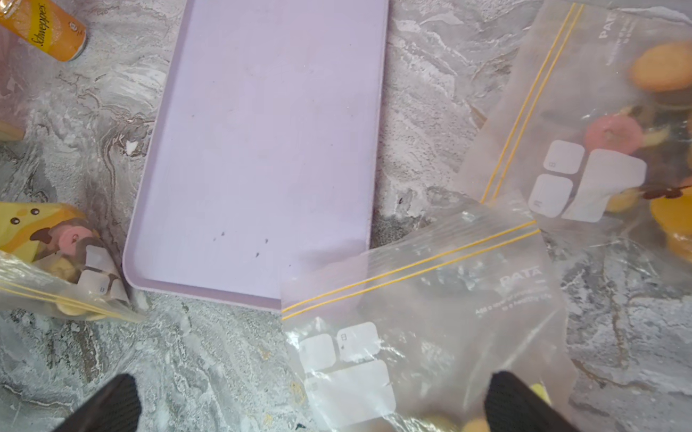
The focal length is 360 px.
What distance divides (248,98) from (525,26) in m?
0.27

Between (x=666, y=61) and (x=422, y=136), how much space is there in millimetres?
161

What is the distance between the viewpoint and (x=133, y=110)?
437 millimetres

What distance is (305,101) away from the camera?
353 mm

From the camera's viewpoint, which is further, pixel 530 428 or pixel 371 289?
pixel 371 289

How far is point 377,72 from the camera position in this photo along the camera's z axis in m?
0.34

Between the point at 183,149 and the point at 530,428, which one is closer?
the point at 530,428

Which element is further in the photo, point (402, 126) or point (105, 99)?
point (105, 99)

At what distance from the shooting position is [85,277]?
1.120 feet

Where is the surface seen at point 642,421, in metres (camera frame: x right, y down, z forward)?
(0.170, 0.111, 0.238)

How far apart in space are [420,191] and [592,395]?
0.530ft

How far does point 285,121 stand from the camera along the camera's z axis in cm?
35.6

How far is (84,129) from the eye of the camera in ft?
1.50

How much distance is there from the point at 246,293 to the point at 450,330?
179 millimetres

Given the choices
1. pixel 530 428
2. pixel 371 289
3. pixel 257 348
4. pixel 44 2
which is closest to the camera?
pixel 530 428

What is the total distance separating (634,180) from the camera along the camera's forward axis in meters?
0.23

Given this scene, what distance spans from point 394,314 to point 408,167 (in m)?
0.12

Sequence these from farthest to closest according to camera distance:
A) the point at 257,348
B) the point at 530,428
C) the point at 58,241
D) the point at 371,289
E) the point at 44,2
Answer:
the point at 44,2 → the point at 58,241 → the point at 257,348 → the point at 371,289 → the point at 530,428

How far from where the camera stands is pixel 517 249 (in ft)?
0.77

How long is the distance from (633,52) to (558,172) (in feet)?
0.37

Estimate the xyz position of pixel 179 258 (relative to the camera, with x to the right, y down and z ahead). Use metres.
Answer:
(-0.173, 0.041, 0.358)

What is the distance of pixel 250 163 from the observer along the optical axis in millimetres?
358

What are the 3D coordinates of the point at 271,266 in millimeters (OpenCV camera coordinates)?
(-69, 42, 326)
